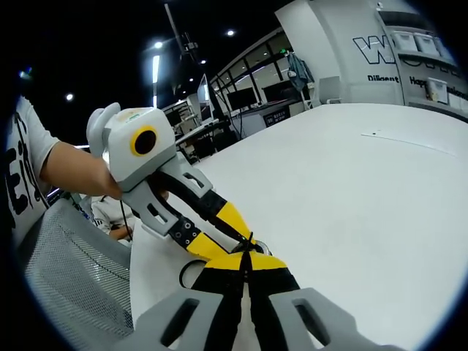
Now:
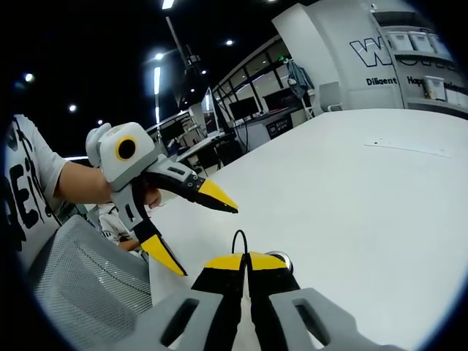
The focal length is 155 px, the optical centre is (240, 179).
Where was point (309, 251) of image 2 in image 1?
[299, 242]
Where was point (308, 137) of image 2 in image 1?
[305, 126]
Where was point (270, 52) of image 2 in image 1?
[271, 44]
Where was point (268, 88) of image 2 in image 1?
[268, 79]
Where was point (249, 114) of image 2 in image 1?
[247, 105]
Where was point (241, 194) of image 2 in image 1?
[230, 180]
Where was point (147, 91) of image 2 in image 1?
[145, 80]
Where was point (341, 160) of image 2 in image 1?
[338, 148]
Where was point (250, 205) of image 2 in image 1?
[238, 190]
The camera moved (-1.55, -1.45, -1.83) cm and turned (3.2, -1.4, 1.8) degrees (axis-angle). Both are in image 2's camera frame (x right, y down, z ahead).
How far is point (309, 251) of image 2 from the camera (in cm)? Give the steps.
Same point in image 1: (299, 242)
Lens distortion: too large to triangulate
Estimated depth: about 15.7 cm
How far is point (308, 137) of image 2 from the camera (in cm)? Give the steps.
Same point in image 1: (305, 126)
Lens distortion: too large to triangulate
Estimated depth: about 53.9 cm
